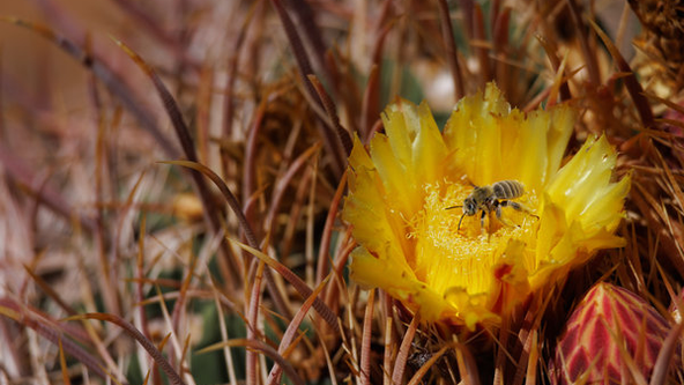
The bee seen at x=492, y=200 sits 6.8 inches from the camera.
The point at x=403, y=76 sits 10.1 inches from the camera.
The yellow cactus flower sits 7.1 inches from the camera.
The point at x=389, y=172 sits 6.8 inches from the camera.
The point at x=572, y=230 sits 6.2 inches from the camera.
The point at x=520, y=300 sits 6.4 inches from the camera.
